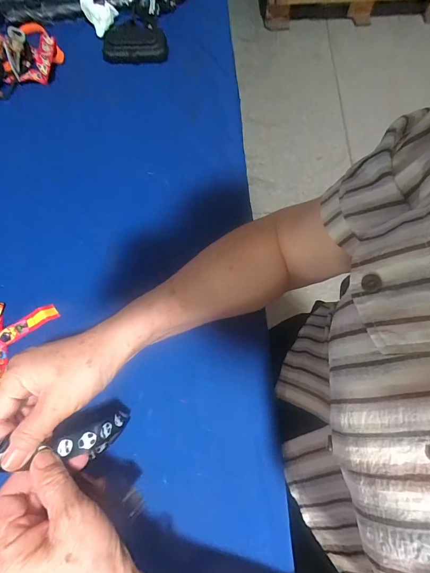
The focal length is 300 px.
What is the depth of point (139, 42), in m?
0.518
